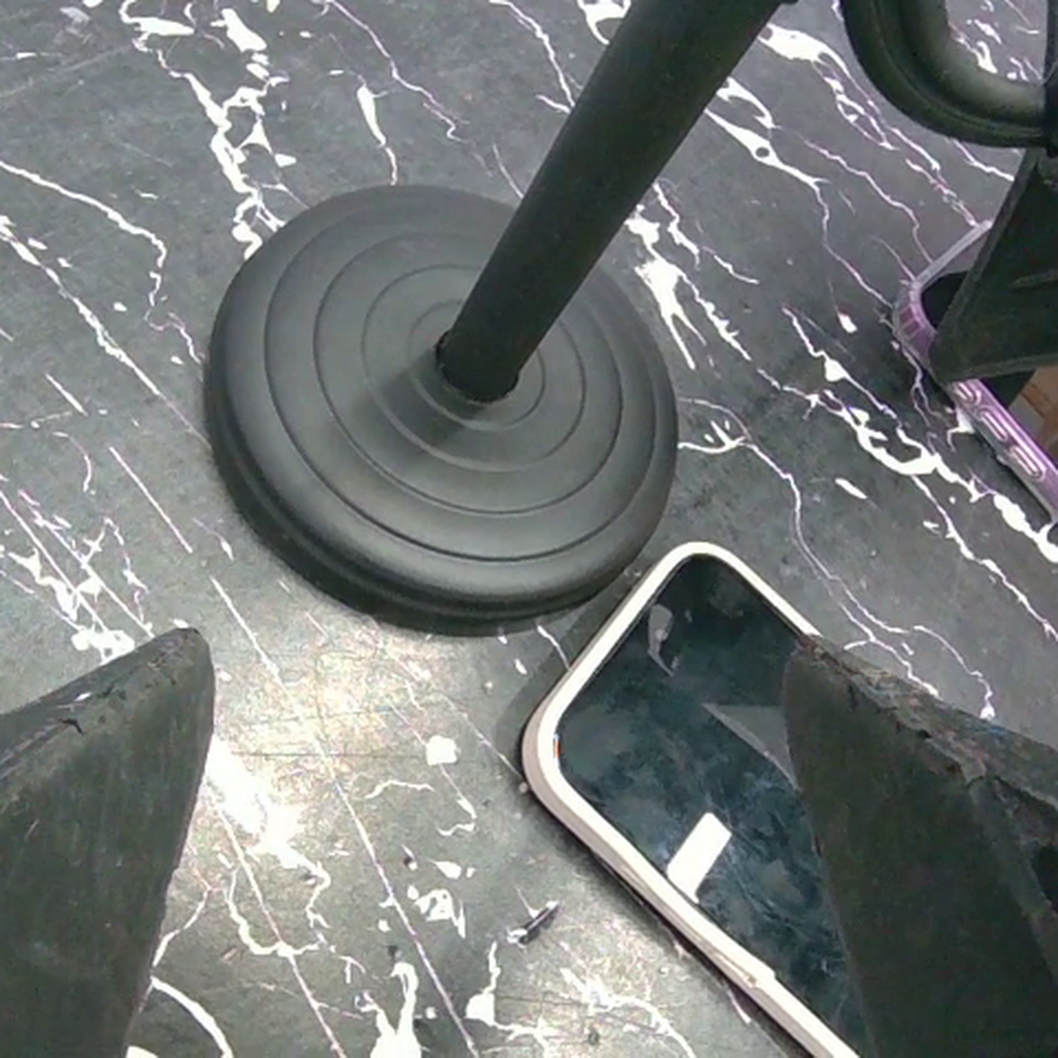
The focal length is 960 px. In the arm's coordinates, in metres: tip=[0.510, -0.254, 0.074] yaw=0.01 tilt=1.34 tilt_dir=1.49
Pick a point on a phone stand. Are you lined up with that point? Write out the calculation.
Phone stand: pixel (441, 413)
Where the gripper would land if it went straight down: (402, 731)
Gap right in the picture ≈ 0.001 m
Gap up in the picture ≈ 0.066 m
Picture right, in the arm's axes = (cos(yaw), sin(yaw)) = (cos(0.01), sin(0.01)) = (1.000, 0.010)
Picture up, in the arm's axes = (-sin(yaw), cos(yaw)) = (-0.010, 1.000)
Move = gap right × picture right + gap up × picture up = 0.001 × (1.000, 0.010) + 0.066 × (-0.010, 1.000) = (0.000, 0.066) m
New position = tip + move = (0.510, -0.254) + (0.000, 0.066) = (0.510, -0.188) m
Distance to move = √(0.000² + 0.066²) = 0.066 m
Lined up (within 0.02 m)? 0.066 ≥ 0.02, so no
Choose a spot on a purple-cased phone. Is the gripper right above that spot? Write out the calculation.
Purple-cased phone: pixel (986, 413)
Where the gripper would land if it went straight down: (402, 731)
Gap right in the picture ≈ 0.180 m
Gap up in the picture ≈ 0.115 m
Picture right, in the arm's axes = (cos(yaw), sin(yaw)) = (cos(0.01), sin(0.01)) = (1.000, 0.010)
Picture up, in the arm's axes = (-sin(yaw), cos(yaw)) = (-0.010, 1.000)
Move = gap right × picture right + gap up × picture up = 0.180 × (1.000, 0.010) + 0.115 × (-0.010, 1.000) = (0.179, 0.117) m
New position = tip + move = (0.510, -0.254) + (0.179, 0.117) = (0.689, -0.137) m
Distance to move = √(0.179² + 0.117²) = 0.214 m
Lined up (within 0.02 m)? 0.214 ≥ 0.02, so no
